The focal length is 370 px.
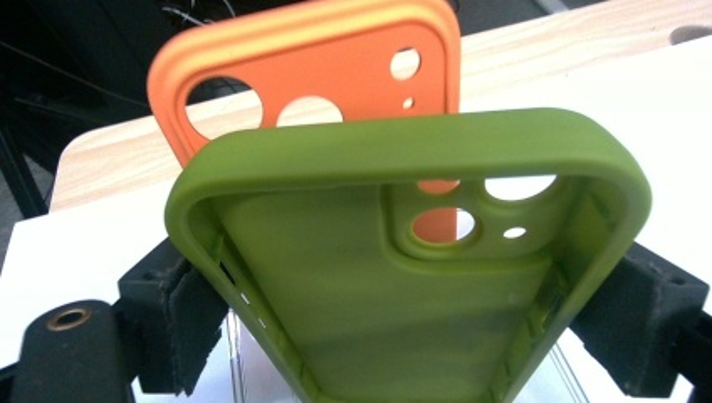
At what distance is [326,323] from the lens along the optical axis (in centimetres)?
9.3

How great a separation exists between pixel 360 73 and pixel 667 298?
0.075 m

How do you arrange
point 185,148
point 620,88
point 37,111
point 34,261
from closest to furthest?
point 185,148, point 34,261, point 620,88, point 37,111

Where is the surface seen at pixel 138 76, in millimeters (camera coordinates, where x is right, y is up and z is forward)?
(-668, 386, 1112)

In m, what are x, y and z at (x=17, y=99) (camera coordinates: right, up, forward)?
(-0.882, 0.266, 0.944)

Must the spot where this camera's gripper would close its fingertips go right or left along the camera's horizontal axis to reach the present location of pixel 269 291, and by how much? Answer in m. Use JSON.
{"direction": "left", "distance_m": 0.030}

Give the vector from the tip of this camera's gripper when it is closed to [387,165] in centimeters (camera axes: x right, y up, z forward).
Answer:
(-0.5, 1.3, -6.2)

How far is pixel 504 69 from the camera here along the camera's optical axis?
12.52 inches

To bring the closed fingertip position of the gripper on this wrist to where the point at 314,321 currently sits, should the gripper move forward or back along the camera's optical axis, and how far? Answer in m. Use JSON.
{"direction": "back", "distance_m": 0.021}

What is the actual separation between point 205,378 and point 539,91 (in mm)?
289

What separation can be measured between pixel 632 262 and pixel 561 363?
0.138 m

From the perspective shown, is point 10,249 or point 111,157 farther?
point 111,157

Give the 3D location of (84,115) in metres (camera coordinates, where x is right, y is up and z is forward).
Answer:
(-0.819, 0.262, 1.091)

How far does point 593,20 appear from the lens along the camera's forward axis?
34.2cm

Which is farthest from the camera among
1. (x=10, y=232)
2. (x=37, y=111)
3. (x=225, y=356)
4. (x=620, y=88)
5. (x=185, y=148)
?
(x=10, y=232)

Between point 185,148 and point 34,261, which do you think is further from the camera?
point 34,261

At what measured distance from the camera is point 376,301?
8.5cm

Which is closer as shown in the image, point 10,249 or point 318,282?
point 318,282

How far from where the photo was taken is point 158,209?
0.246m

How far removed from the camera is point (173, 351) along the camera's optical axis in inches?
2.67

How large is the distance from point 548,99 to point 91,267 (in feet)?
1.084

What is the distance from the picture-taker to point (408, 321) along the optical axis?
9.1cm

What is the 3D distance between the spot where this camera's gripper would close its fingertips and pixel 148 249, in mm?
185

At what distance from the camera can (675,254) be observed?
0.654 feet

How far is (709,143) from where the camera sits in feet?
0.771

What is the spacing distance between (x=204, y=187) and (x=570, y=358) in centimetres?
19.4

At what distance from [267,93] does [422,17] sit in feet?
0.128
